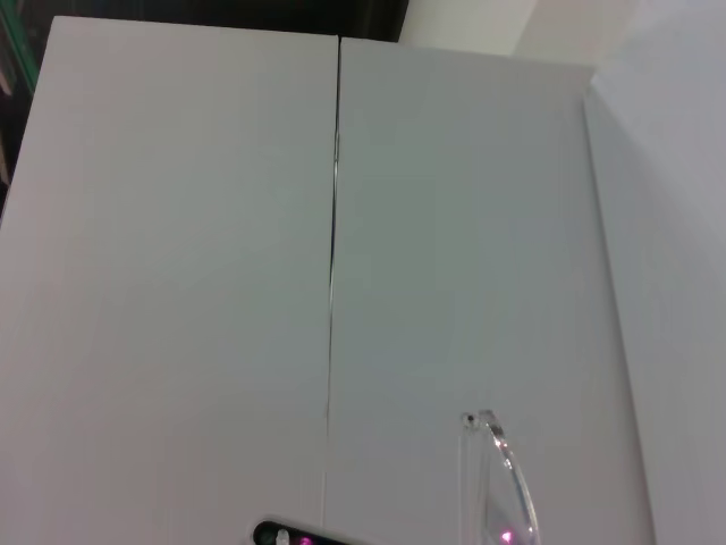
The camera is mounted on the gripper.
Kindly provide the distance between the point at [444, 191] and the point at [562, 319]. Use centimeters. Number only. 22.0
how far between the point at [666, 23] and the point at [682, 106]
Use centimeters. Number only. 10.6
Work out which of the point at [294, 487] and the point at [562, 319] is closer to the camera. point at [294, 487]
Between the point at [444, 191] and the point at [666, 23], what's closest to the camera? point at [666, 23]
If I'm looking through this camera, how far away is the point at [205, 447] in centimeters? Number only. 73.4
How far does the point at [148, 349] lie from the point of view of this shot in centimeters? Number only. 77.1
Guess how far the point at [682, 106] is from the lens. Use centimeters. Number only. 72.7
